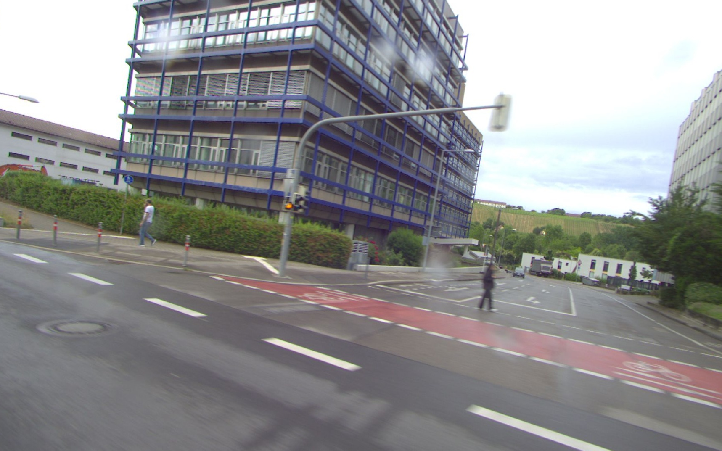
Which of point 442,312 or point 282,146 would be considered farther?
point 282,146

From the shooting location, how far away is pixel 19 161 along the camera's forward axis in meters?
72.8

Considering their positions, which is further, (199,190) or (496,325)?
(199,190)

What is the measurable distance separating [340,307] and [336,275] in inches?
274

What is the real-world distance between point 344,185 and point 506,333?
17943 mm

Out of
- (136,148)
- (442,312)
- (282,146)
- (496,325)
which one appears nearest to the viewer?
(496,325)

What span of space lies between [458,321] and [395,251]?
64.9 feet

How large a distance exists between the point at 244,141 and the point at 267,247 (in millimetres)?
9724

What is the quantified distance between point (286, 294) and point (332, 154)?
634 inches

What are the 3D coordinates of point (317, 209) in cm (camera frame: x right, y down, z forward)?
(-263, -94, 2555)

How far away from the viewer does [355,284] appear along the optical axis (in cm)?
1554

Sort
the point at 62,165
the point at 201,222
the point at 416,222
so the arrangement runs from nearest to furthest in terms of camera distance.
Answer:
the point at 201,222 < the point at 416,222 < the point at 62,165

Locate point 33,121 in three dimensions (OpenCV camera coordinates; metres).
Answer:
(-58.49, -17.72, 76.87)

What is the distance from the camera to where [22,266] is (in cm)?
924

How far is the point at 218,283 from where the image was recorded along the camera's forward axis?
10.9m

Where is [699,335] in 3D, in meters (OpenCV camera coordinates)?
(14.04, 4.38, 16.59)

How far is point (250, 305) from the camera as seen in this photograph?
8397 mm

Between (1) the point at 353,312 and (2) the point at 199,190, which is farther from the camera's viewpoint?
(2) the point at 199,190

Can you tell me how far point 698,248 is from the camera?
958 inches

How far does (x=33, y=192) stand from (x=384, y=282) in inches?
975

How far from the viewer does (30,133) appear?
73.9 m

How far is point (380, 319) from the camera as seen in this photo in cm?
887

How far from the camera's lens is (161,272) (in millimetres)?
11450
